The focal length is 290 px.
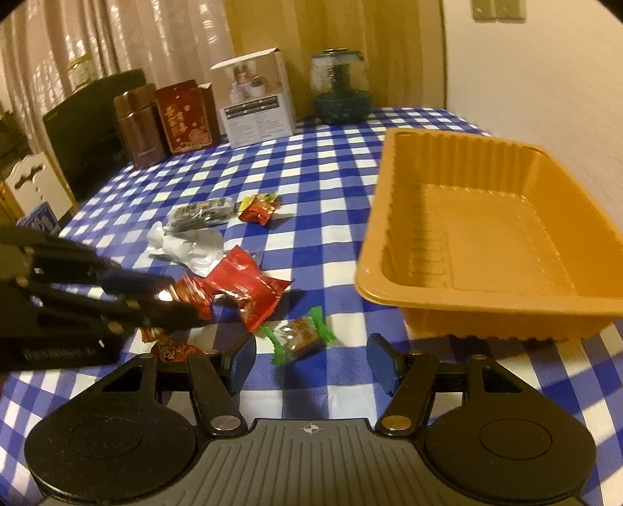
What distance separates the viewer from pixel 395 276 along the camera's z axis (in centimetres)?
17.2

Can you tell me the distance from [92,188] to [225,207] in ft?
2.766

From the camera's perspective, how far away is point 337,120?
0.541m

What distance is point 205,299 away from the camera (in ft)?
0.606

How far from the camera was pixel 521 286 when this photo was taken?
0.193 m

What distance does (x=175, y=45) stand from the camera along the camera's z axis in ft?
3.445

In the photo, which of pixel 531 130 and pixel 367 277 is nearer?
pixel 367 277

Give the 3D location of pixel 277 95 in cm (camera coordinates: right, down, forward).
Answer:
(-6.2, -32.9, 48.0)

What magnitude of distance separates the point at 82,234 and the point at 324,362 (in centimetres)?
46.6

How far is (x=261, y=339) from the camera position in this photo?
200mm

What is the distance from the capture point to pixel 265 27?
0.478 m

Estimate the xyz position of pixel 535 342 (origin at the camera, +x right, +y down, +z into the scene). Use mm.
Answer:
(158, 51, 153)

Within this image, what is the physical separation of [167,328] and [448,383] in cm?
14.7

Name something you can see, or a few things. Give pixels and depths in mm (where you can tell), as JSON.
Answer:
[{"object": "large red packet", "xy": [249, 280], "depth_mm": 212}, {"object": "silver pouch", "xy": [191, 245], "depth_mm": 277}, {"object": "green-wrapped candy", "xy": [298, 337], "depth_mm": 181}, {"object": "white box", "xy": [257, 105], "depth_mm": 493}, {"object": "dark clear packet", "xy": [203, 214]}, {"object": "glass jar", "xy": [341, 86]}]

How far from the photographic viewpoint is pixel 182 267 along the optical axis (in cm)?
28.1

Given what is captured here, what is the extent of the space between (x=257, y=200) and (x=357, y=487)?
31.7cm

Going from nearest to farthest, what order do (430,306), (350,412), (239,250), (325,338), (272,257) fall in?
1. (430,306)
2. (350,412)
3. (325,338)
4. (239,250)
5. (272,257)

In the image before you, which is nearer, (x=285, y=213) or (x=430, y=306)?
(x=430, y=306)
